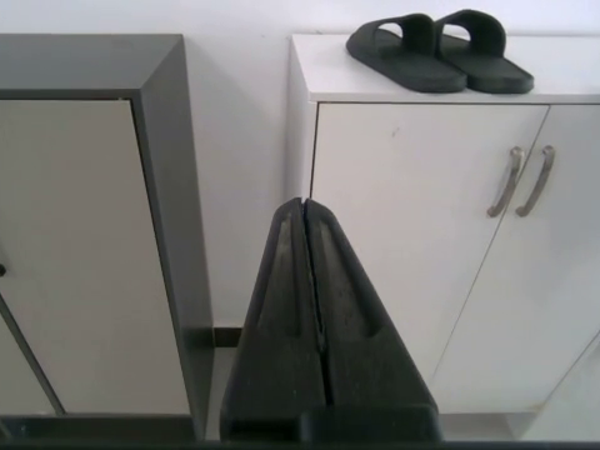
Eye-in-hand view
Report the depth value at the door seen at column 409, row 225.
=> 19.8 inches
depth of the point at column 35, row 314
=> 21.6 inches
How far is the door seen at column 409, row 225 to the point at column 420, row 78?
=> 6.8 inches
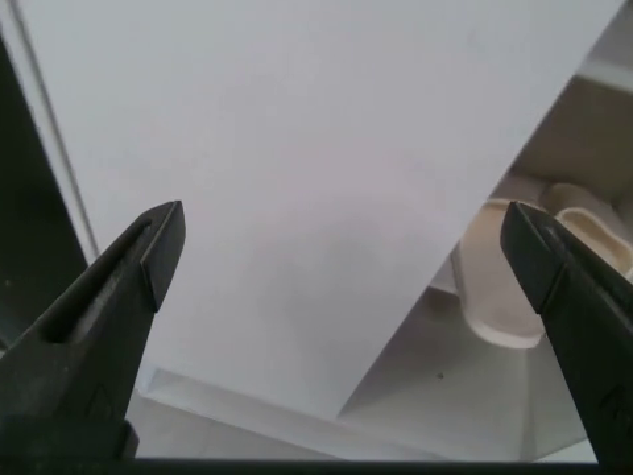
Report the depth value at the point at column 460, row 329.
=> 23.1 inches
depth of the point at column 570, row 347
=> 3.7 inches
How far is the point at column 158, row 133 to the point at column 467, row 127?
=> 4.7 inches
